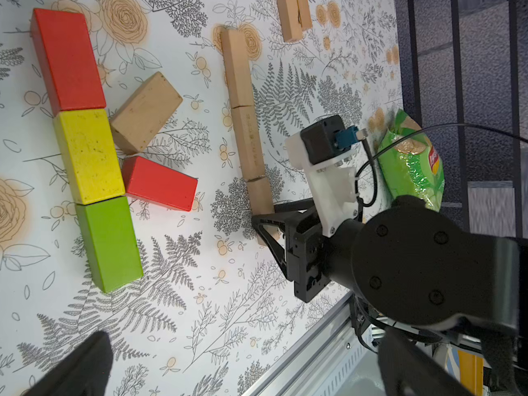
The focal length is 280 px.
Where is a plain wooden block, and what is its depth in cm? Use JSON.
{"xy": [153, 102], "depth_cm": 21.9}
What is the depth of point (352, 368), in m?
0.48
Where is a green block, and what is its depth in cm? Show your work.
Location: (104, 218)
Endpoints: (101, 201), (119, 287)
Apparent span = sqrt((119 - 101)**2 + (287 - 201)**2) = 88 px
Real span ~ 6.0 cm
Depth = focal length * real span / apparent span = 280 * 6.0 / 88 = 19.1 cm
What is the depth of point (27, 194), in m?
0.19
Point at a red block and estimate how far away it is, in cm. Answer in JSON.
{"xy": [58, 29], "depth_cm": 17.8}
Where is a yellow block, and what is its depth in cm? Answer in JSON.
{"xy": [83, 131], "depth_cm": 18.6}
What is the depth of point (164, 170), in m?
0.23
